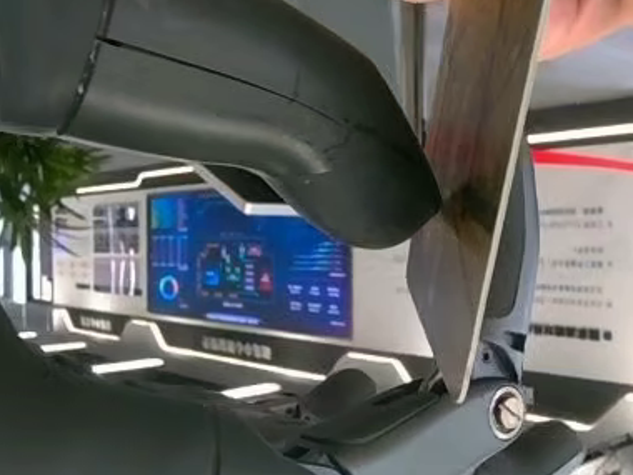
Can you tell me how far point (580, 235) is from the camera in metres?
5.36

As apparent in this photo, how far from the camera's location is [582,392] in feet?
17.42

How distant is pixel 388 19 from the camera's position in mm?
1323

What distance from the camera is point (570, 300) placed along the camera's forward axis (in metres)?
5.42

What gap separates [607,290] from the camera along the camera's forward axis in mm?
5191

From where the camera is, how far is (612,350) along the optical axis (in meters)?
5.15

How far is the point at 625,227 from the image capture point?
5.09 metres

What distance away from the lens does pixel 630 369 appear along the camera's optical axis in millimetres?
5027

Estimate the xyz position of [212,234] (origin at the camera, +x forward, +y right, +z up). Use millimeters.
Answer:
(8515, -1149, 32)

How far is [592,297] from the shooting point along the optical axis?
527.1cm
